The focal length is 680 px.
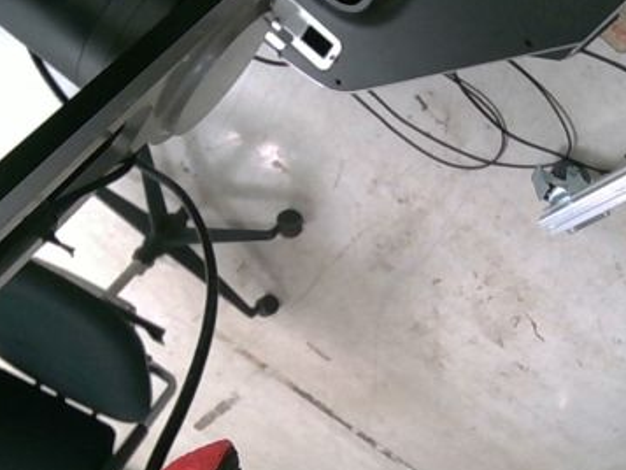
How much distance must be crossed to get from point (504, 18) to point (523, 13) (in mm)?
23

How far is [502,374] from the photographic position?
179.9 cm

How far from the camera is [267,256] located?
6.571 feet

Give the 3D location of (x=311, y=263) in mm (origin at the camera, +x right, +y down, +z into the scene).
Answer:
(-1, 83, 1915)

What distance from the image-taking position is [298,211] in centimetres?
177.9

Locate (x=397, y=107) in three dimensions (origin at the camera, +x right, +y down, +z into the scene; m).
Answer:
(0.172, -0.255, 1.384)

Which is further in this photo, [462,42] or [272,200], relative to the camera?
[272,200]

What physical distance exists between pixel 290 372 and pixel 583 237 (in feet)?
4.509

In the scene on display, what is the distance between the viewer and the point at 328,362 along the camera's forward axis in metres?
2.250

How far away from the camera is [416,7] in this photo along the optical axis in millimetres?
812

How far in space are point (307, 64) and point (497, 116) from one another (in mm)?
482

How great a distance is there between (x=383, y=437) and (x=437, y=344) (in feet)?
2.400

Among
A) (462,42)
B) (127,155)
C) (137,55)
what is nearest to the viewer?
(137,55)

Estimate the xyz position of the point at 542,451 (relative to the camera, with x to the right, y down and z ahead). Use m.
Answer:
(0.705, 0.667, 1.967)

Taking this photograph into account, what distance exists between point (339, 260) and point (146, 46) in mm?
1496

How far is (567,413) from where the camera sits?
1768 millimetres

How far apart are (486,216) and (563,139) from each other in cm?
27.7

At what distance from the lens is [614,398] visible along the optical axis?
163.3cm

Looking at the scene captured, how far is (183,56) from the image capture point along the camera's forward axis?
370 millimetres

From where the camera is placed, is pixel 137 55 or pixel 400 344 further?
pixel 400 344

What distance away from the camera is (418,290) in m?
1.741

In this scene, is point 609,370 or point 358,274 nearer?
point 609,370

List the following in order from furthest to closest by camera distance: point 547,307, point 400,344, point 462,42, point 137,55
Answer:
point 400,344, point 547,307, point 462,42, point 137,55
